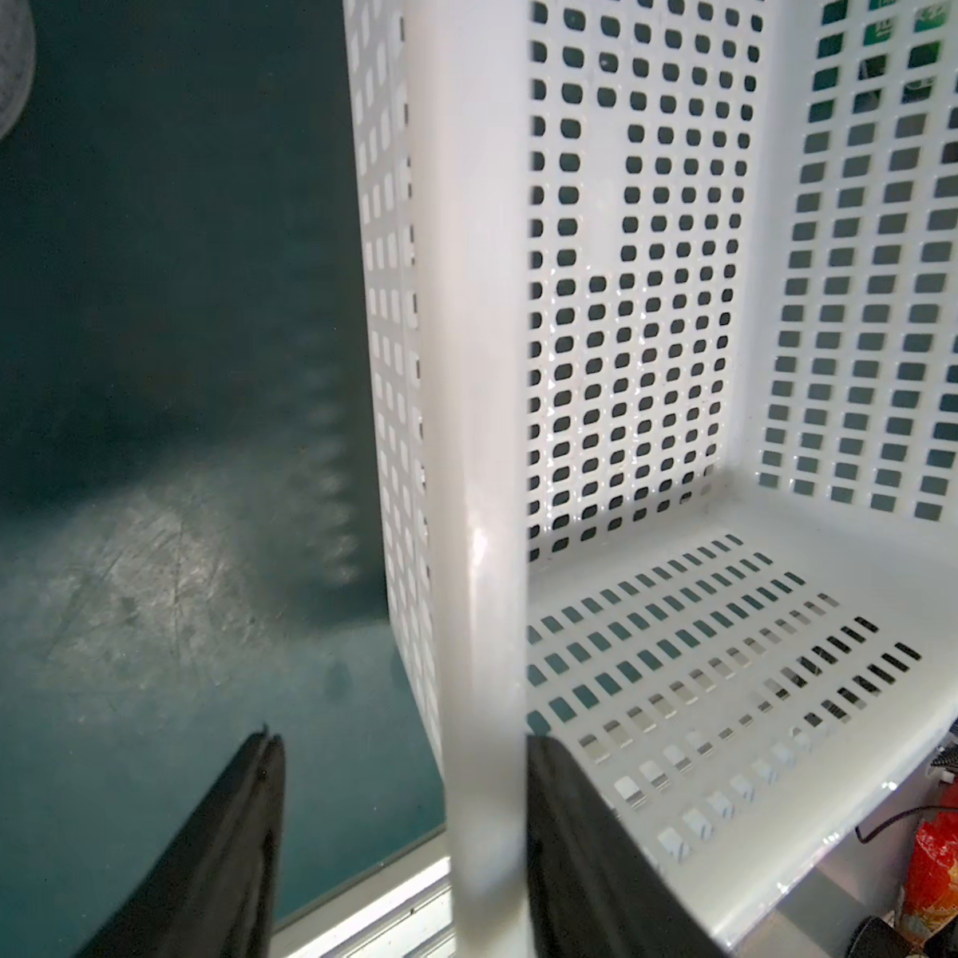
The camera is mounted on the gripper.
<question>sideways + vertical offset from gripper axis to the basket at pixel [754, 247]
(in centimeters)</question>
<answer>14.9 cm to the right and 6.3 cm up.</answer>
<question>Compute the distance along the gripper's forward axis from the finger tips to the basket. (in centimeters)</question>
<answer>18.0 cm.</answer>
